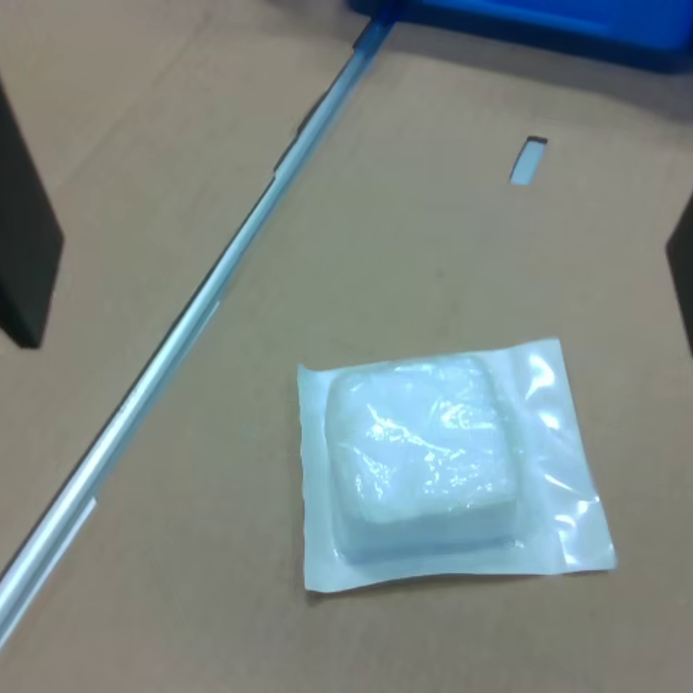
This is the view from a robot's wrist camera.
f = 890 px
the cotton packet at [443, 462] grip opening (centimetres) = 8.4
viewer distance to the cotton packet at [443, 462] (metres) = 0.240
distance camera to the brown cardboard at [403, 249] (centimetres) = 32.0
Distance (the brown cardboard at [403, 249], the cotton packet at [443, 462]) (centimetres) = 10.4
